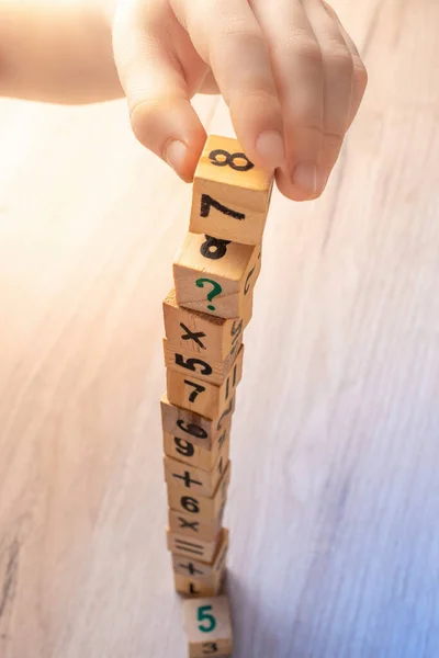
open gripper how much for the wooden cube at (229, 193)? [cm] 2.1 centimeters.
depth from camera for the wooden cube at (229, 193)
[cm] 28.5 centimeters.
